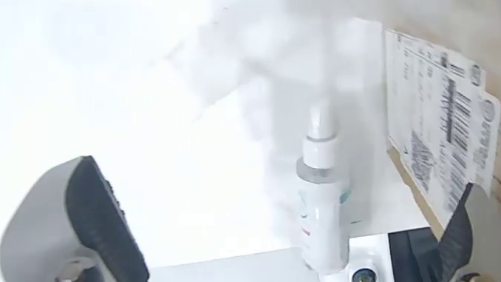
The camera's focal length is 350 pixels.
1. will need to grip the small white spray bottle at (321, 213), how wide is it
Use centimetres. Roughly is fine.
approximately 4 cm
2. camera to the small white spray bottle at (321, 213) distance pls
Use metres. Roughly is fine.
approximately 0.25 m
